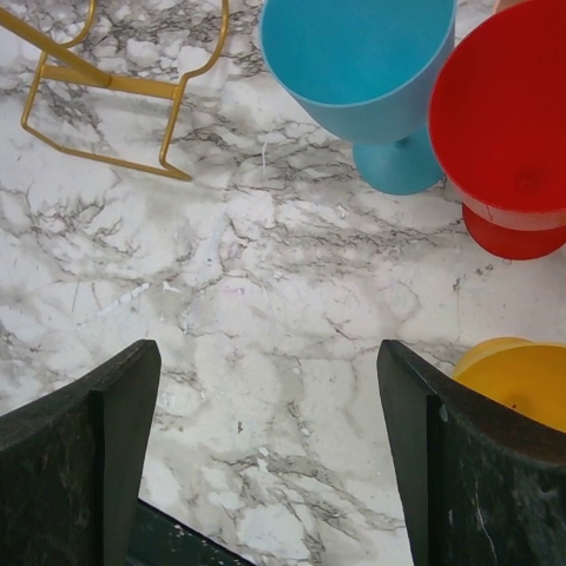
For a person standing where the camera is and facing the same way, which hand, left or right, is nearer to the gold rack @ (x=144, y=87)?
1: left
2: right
1: left
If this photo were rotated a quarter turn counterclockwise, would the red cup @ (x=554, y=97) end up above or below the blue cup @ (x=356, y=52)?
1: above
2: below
1: above
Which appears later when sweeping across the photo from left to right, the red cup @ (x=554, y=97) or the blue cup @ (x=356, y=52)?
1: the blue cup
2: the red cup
2: the red cup
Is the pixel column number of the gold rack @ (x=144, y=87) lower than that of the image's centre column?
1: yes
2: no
1: yes
